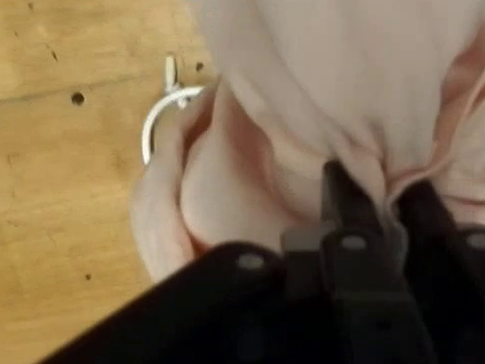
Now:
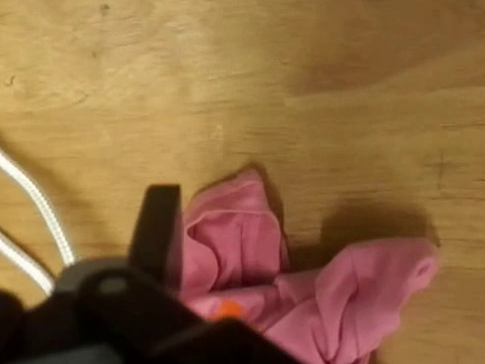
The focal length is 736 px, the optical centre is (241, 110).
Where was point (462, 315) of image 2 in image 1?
out of view
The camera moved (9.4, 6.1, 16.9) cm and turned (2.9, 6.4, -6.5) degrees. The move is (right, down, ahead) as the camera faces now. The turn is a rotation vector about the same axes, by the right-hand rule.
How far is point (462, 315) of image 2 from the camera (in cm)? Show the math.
Match in image 1: out of view, so can't triangulate
Depth by eye ≈ 35.2 cm
